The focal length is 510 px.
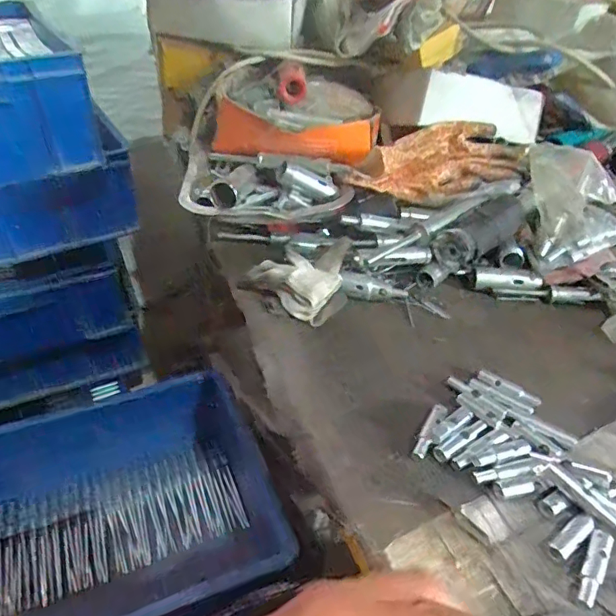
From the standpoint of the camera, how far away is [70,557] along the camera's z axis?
0.621 m

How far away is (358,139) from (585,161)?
24.2cm

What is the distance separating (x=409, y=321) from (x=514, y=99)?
33.5 cm

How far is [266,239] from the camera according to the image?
570 millimetres

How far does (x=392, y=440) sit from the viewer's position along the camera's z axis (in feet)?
1.240

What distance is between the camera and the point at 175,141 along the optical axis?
71.4cm

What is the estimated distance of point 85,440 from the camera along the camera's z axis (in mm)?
628

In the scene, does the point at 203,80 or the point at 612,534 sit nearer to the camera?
the point at 612,534

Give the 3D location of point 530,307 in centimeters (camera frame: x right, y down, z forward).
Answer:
(22.6, 0.0, 52.0)

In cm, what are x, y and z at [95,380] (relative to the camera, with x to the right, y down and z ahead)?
(-38.9, 13.3, 94.0)

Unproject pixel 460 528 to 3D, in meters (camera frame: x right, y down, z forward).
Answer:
(0.097, 0.140, 0.325)

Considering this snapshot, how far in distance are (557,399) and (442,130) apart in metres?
0.332

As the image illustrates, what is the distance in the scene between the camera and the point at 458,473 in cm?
35.6

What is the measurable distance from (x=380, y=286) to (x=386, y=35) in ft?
1.027

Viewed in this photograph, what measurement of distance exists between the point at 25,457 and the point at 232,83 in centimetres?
51.6

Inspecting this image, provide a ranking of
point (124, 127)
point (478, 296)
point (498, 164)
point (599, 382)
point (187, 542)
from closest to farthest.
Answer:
point (599, 382), point (478, 296), point (498, 164), point (187, 542), point (124, 127)

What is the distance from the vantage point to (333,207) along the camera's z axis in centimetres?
53.5

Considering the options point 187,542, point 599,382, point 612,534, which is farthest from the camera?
point 187,542

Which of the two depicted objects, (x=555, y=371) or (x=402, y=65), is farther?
(x=402, y=65)

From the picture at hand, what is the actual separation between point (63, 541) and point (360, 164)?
568 mm

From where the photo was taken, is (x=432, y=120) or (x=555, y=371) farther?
(x=432, y=120)

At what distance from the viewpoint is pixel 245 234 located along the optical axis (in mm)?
565

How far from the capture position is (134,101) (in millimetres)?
1010
